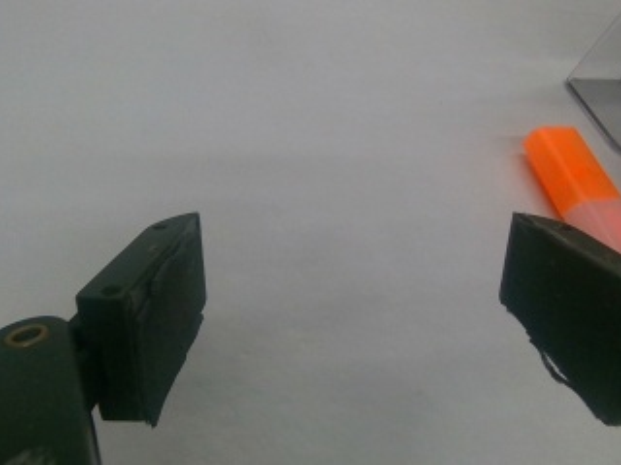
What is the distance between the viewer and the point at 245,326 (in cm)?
12.6

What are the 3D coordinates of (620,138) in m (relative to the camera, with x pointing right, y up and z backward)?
(0.153, 0.047, -0.207)

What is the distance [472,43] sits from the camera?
0.242m

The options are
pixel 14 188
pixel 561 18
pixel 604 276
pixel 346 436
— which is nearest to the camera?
pixel 604 276

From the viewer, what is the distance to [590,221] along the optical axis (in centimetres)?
16.0

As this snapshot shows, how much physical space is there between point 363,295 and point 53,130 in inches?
4.93

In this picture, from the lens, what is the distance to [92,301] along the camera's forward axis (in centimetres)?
6.0

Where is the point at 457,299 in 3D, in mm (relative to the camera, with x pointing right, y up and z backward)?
(51, -23, -145)

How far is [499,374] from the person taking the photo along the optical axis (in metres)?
0.133

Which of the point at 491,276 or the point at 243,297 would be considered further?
the point at 491,276

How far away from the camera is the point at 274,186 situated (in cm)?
15.7

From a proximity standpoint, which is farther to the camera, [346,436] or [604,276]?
[346,436]

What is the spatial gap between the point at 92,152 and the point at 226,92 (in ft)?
0.198

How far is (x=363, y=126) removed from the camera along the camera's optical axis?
184 millimetres

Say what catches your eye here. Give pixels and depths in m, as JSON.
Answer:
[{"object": "orange highlighter", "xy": [585, 188], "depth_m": 0.167}]

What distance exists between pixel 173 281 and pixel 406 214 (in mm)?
108

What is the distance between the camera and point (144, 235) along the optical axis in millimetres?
79

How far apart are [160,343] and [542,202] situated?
169 millimetres
